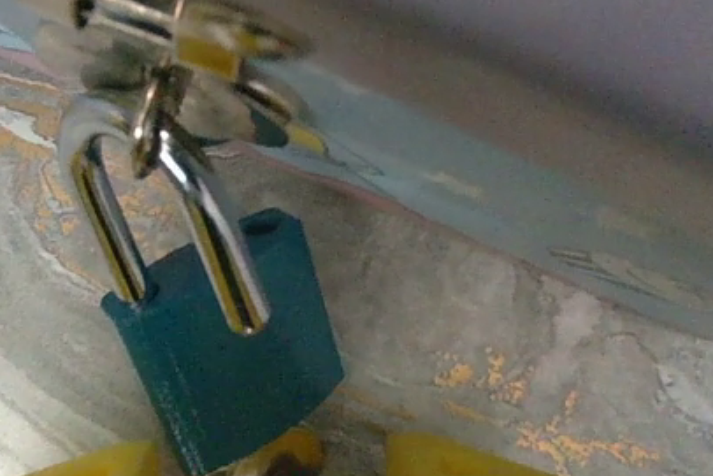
After mirroring the image left-to-right, is the padlock on the right or left side? Return JSON.
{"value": "right"}
Which side edge, left or right, would the padlock leave the frame through if it took the shortest horizontal path out? Return JSON.
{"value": "left"}
